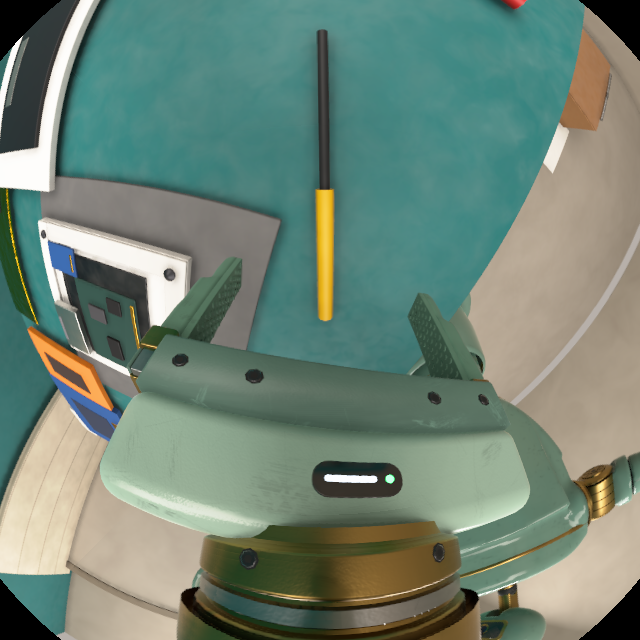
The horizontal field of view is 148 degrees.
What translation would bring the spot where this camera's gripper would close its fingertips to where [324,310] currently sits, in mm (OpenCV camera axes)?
(-1, 9, 137)

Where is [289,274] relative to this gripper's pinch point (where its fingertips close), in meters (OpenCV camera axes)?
(-0.042, -0.033, 0.130)

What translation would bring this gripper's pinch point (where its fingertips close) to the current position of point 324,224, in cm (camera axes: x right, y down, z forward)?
(-0.2, -7.2, 7.6)

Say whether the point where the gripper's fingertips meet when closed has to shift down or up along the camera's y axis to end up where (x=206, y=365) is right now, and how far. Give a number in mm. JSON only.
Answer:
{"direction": "down", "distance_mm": 32}

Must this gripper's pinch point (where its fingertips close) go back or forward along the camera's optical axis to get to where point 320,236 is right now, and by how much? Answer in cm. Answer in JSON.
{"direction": "forward", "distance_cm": 8.5}

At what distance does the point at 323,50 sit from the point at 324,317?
28.9 centimetres

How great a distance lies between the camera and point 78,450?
0.892 metres

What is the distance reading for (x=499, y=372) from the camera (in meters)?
1.495

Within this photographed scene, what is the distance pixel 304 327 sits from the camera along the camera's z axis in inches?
12.86

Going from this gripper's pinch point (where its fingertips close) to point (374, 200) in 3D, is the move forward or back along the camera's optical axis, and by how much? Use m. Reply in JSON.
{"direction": "forward", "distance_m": 0.075}

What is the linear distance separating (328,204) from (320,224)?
2.2 centimetres

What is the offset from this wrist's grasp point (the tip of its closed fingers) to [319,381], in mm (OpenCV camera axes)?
(-7, 36, -89)

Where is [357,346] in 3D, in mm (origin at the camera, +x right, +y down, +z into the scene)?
(53, 37, 344)

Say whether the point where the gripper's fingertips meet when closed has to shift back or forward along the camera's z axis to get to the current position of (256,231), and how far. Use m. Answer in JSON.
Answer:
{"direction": "forward", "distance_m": 0.089}

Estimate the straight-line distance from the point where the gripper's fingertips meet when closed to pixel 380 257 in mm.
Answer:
137

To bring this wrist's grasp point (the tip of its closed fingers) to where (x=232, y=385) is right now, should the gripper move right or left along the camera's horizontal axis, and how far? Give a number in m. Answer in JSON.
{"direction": "left", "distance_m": 0.028}

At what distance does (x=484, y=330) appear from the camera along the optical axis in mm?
1263

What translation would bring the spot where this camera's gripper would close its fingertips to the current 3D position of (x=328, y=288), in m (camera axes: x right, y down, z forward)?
(0.003, -0.015, 0.120)

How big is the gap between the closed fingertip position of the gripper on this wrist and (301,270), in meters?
0.134
